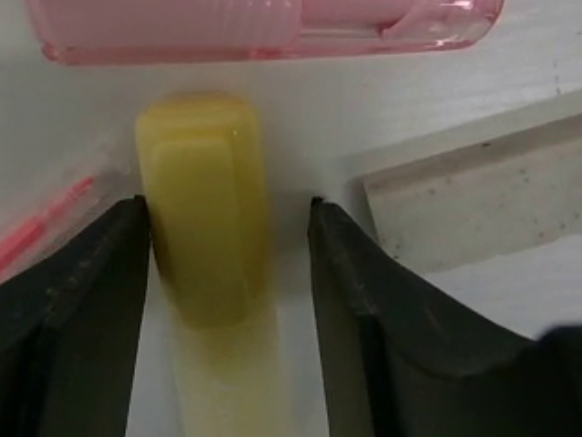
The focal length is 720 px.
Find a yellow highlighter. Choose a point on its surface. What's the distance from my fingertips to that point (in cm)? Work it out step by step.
Where the fingertips would meet: at (225, 217), depth: about 14.9 cm
Yellow highlighter: at (200, 155), depth: about 12.9 cm
Ahead = object depth - fingertip depth = 12.9 - 14.9 = -2.0 cm
Right of the fingertips: about -0.4 cm
Down from the fingertips: about -1.4 cm
Distance = sqrt(ahead^2 + right^2 + down^2) = sqrt((-2.0)^2 + (-0.4)^2 + (-1.4)^2) = 2.5 cm
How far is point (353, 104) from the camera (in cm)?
14.1
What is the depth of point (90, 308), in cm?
9.6
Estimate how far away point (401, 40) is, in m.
0.126
